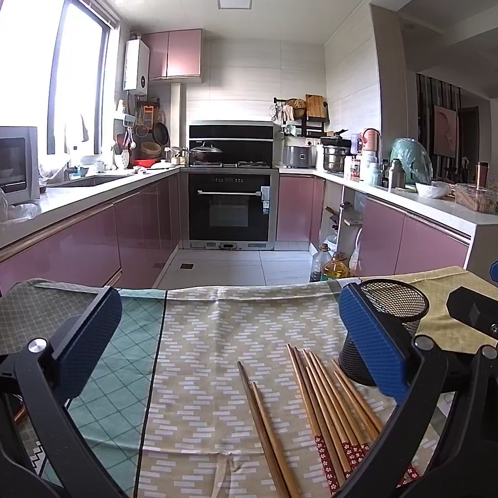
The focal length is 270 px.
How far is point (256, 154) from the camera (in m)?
2.794
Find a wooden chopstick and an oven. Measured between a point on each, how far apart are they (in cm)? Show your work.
Wooden chopstick: at (266, 419), depth: about 19.8 cm
Oven: at (231, 206), depth: about 251.8 cm
Offset across the image: about 23.7 cm
Depth offset = 251.8 - 19.8 = 232.0 cm
Straight-line distance = sqrt(offset across the image^2 + depth offset^2) = sqrt(23.7^2 + 232.0^2) = 233.2 cm
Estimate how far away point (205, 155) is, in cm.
261.0
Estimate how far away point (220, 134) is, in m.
2.778
